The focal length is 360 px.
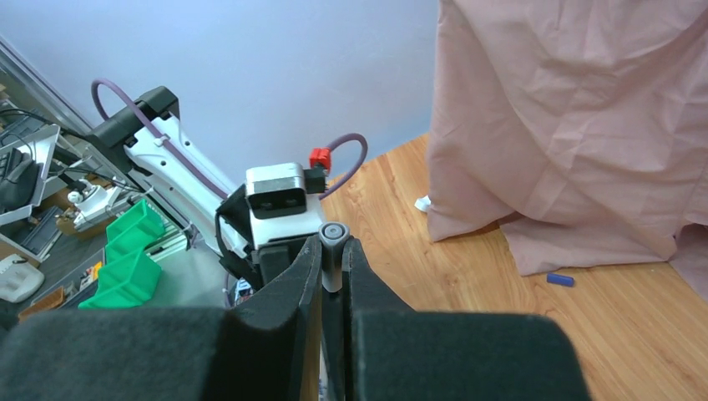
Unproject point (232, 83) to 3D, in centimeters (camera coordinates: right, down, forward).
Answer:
(-25.5, -24.7, 77.3)

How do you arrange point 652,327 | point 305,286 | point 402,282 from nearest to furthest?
point 305,286, point 652,327, point 402,282

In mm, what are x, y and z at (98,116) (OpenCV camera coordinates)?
(-542, -176, 766)

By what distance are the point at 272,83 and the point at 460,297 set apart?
0.581 m

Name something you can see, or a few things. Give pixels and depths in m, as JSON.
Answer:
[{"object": "short grey tube", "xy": [332, 233], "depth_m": 0.133}]

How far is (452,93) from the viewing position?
410mm

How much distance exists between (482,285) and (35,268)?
160.83 inches

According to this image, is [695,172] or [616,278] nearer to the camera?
[695,172]

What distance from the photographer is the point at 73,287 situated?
8.877ft

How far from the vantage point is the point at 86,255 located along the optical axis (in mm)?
3082

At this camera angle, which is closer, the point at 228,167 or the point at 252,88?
the point at 252,88

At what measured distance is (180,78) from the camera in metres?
0.751

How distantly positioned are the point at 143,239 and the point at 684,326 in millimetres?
1155

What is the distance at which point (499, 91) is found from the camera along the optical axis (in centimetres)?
38.9

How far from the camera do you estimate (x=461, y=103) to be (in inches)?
16.27

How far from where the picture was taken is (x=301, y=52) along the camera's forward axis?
29.80 inches

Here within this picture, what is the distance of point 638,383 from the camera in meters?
0.369

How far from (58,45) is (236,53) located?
32.9 centimetres
